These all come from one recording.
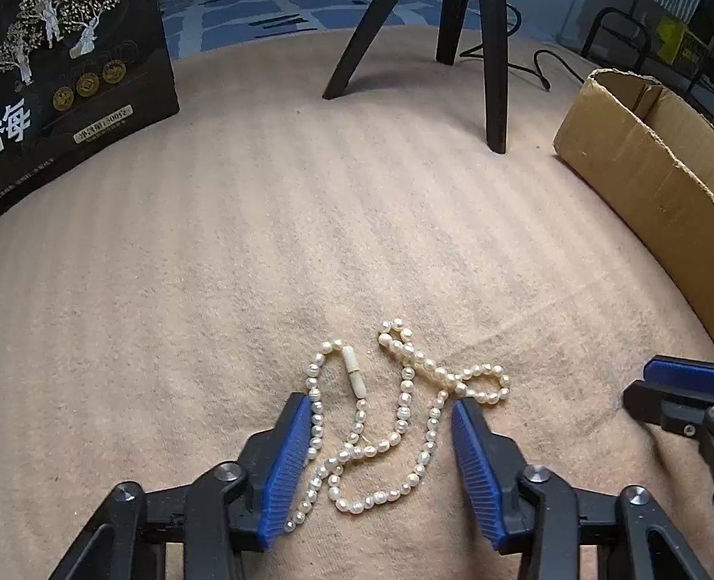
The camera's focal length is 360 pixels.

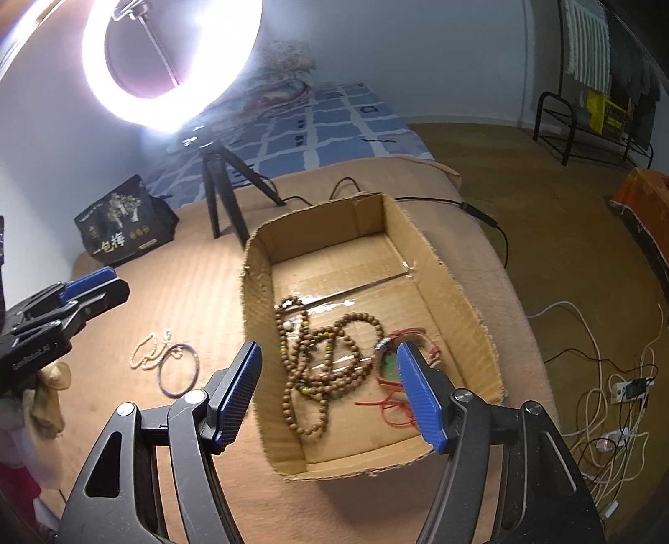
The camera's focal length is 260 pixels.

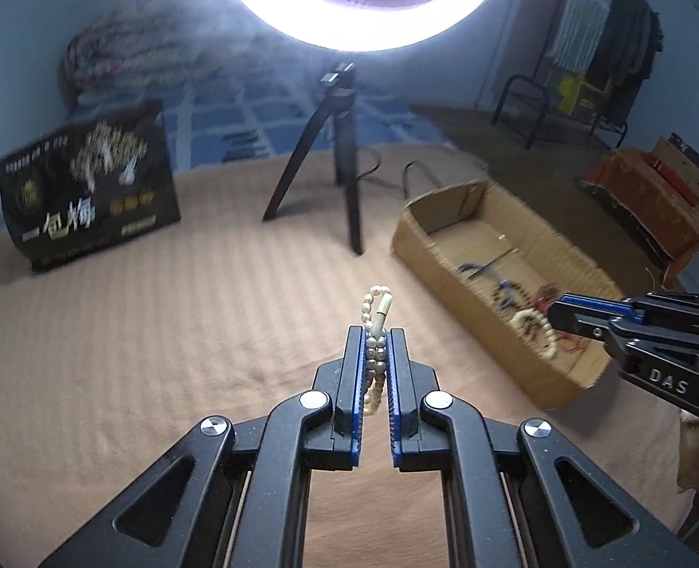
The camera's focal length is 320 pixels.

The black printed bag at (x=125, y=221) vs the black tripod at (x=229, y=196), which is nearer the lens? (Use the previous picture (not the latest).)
It looks like the black tripod is nearer.
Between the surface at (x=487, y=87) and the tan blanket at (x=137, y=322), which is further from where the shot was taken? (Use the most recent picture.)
The surface at (x=487, y=87), I'd say.
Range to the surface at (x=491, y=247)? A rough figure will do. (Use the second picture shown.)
Depth: 295 millimetres.
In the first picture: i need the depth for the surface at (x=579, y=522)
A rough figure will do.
Roughly 53 millimetres from the viewpoint.
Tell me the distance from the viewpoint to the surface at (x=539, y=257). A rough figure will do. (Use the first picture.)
The depth is 152 millimetres.
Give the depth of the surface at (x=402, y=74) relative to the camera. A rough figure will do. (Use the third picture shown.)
About 1474 millimetres.
